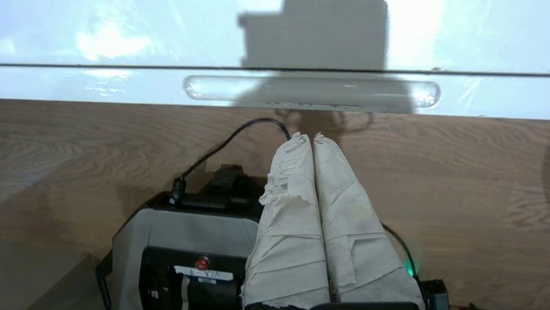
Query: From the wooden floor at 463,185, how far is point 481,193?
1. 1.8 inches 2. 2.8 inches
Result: 1.
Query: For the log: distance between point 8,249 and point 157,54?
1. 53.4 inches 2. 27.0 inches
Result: 1.
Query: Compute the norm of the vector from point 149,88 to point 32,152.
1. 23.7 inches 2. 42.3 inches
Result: 2.
